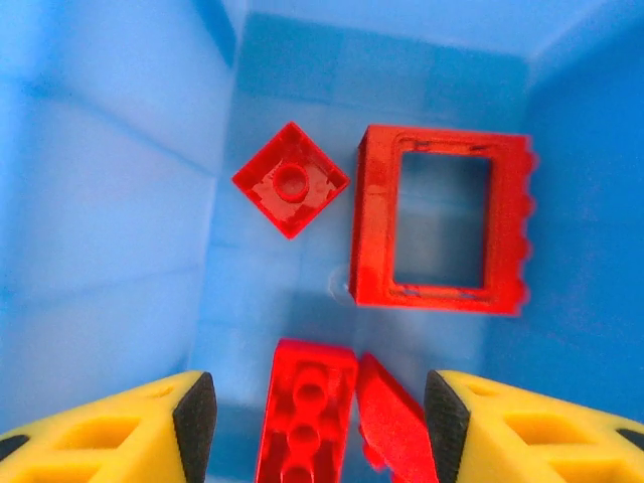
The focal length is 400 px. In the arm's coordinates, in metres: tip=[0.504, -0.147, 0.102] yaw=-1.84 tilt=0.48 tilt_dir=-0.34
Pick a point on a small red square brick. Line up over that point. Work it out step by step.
Small red square brick: pixel (290, 180)
Where the gripper would land: (311, 328)
Error right in the picture: about -0.009 m
Error up in the picture: about 0.061 m
Picture right, in the arm's axes = (cos(yaw), sin(yaw)) = (cos(-1.84), sin(-1.84)) = (-0.266, -0.964)
Picture up, in the arm's axes = (-sin(yaw), cos(yaw)) = (0.964, -0.266)
Move = error right * picture right + error up * picture up = -0.009 * (-0.266, -0.964) + 0.061 * (0.964, -0.266) = (0.061, -0.008) m
New position = tip + move = (0.504, -0.147) + (0.061, -0.008) = (0.565, -0.155) m
Length of the move = sqrt(0.061^2 + (-0.008)^2) = 0.062 m
Lined up before moving (within 0.02 m)? 0.062 >= 0.02, so no
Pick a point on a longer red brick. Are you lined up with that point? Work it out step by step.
Longer red brick: pixel (307, 413)
Where the gripper would land: (311, 328)
Error right in the picture: about -0.001 m
Error up in the picture: about -0.028 m
Picture right, in the arm's axes = (cos(yaw), sin(yaw)) = (cos(-1.84), sin(-1.84)) = (-0.266, -0.964)
Picture up, in the arm's axes = (-sin(yaw), cos(yaw)) = (0.964, -0.266)
Move = error right * picture right + error up * picture up = -0.001 * (-0.266, -0.964) + (-0.028) * (0.964, -0.266) = (-0.027, 0.008) m
New position = tip + move = (0.504, -0.147) + (-0.027, 0.008) = (0.477, -0.139) m
Length of the move = sqrt((-0.027)^2 + 0.008^2) = 0.028 m
Lined up (within 0.02 m)? 0.028 >= 0.02, so no
